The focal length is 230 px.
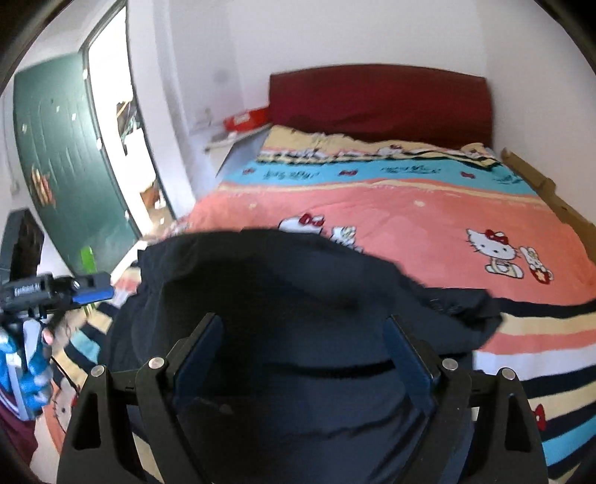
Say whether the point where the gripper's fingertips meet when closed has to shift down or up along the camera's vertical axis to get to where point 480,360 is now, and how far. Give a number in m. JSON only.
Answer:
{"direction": "down", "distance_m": 0.129}

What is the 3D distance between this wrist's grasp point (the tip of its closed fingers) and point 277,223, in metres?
0.551

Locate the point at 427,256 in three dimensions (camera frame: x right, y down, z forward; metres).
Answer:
(0.282, 0.005, 0.472)

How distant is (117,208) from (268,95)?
1.592 metres

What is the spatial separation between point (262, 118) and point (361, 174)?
0.903 meters

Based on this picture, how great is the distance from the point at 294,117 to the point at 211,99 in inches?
22.60

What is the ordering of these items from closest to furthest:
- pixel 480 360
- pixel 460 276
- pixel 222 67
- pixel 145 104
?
pixel 480 360 < pixel 460 276 < pixel 145 104 < pixel 222 67

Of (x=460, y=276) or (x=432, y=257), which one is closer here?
(x=460, y=276)

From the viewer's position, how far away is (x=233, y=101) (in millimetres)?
1354

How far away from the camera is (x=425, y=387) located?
0.204 ft

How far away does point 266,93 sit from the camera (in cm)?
136.6

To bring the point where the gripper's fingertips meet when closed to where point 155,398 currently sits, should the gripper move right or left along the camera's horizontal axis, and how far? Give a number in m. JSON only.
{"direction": "left", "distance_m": 0.046}

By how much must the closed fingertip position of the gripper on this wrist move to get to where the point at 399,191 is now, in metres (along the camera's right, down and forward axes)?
(0.332, -0.253, 0.600)

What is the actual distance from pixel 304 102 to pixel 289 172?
63.7cm

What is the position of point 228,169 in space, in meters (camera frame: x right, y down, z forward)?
(-0.507, -0.577, 1.428)

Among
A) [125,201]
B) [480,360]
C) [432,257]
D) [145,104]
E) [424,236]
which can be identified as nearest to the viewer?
[480,360]

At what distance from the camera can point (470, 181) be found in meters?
0.754

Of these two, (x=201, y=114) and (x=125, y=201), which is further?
(x=125, y=201)

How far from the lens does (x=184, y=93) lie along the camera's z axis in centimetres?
95.1

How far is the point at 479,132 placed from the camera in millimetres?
965

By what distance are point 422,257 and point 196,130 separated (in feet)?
4.436

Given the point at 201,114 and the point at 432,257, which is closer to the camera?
the point at 432,257

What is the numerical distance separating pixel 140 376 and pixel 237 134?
4.739 feet

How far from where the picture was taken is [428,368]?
0.066 metres

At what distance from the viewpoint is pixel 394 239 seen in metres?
0.536

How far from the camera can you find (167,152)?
3.556 ft

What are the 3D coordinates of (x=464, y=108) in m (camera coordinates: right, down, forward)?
(0.983, -0.891, 0.929)
